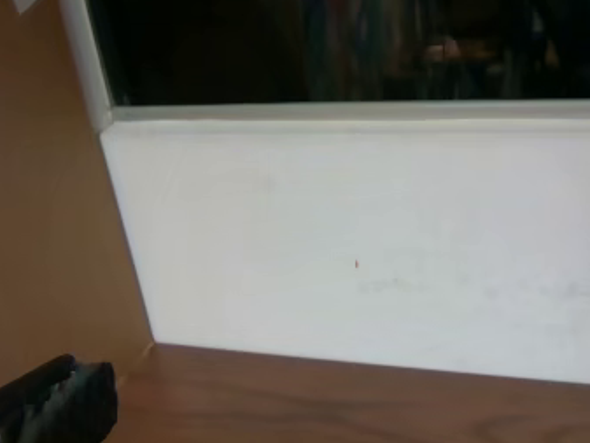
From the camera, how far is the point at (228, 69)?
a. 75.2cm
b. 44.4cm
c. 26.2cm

a

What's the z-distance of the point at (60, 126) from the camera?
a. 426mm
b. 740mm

b

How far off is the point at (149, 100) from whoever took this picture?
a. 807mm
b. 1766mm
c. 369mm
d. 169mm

a

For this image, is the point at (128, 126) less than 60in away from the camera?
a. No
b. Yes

b

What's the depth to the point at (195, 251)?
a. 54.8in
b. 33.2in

b

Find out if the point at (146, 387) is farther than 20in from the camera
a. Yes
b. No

a

